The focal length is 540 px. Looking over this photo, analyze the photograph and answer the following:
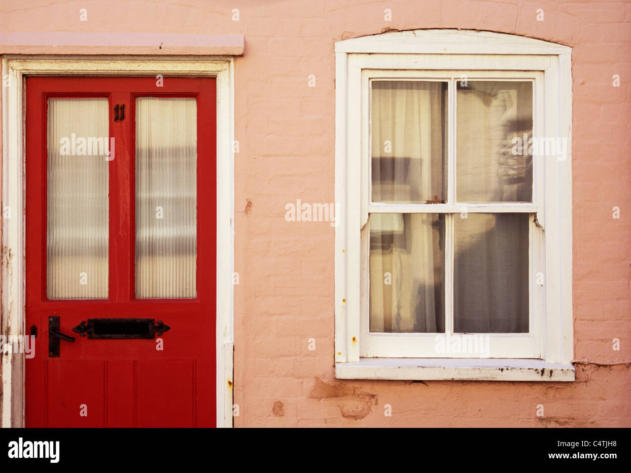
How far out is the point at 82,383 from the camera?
3098 millimetres

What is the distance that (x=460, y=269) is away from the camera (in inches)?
126

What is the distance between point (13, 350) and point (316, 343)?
67.6 inches

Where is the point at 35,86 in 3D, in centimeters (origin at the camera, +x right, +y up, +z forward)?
(-163, 87, 310)

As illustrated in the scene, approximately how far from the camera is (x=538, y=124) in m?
3.12

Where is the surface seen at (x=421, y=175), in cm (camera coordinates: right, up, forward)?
(63, 36, 318)

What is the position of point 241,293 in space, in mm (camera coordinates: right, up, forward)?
(-426, -328, 3064)

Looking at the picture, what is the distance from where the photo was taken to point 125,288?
10.2ft

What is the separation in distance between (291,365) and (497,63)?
2.10 m

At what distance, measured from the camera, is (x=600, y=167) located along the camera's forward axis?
305 cm

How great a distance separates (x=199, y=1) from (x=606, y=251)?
2721mm

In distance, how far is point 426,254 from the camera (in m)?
3.20

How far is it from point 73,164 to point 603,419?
3.42 metres

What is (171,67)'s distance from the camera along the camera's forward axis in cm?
306

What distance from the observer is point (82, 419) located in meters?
3.10

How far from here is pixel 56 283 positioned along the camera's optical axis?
316cm

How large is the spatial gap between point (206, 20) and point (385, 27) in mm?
1025

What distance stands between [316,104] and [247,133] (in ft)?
1.40
